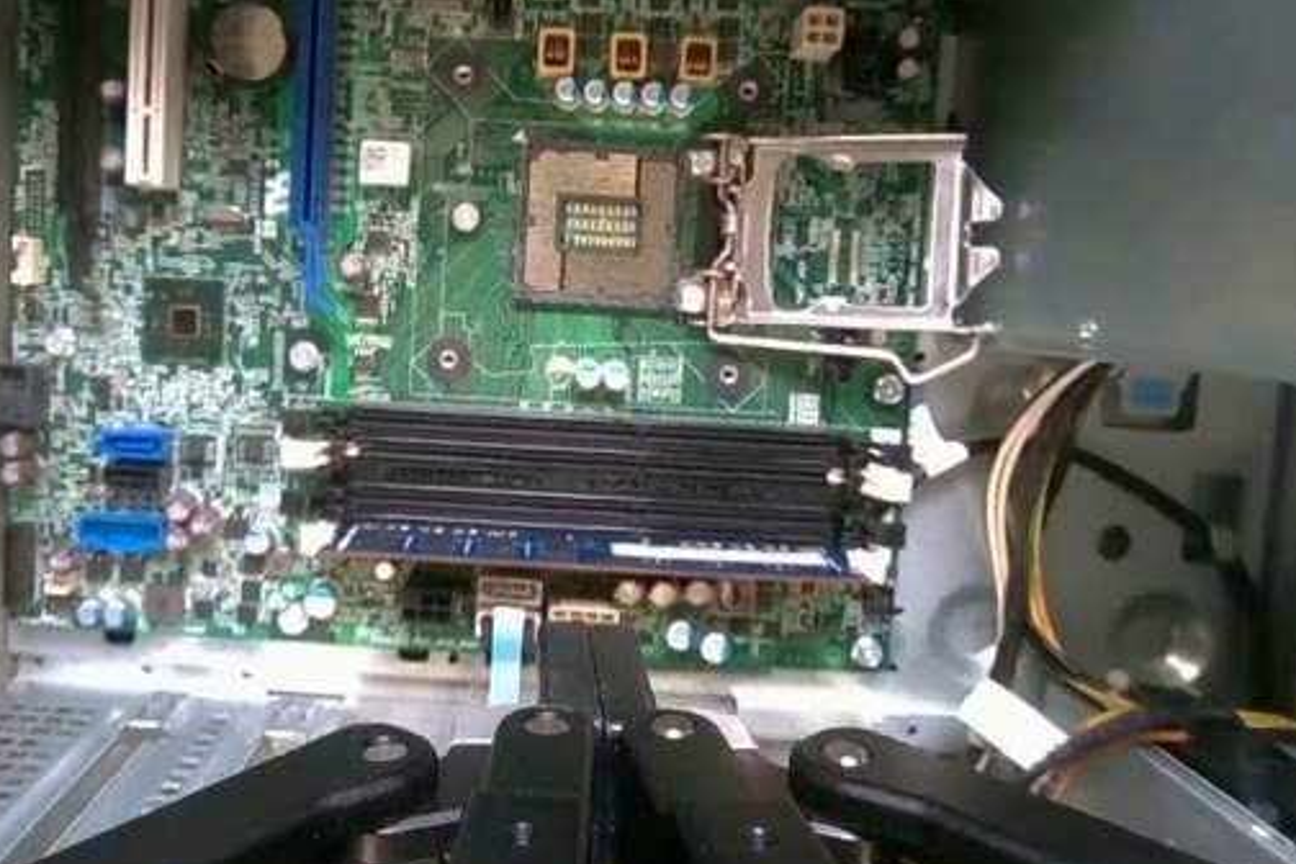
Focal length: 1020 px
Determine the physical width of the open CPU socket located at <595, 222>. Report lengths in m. 0.04 meters
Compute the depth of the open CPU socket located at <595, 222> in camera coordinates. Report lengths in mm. 268 millimeters
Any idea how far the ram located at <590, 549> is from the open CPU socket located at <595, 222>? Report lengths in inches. 3 inches
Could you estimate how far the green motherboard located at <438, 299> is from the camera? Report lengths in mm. 271 millimeters
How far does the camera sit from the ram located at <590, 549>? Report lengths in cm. 26 centimeters
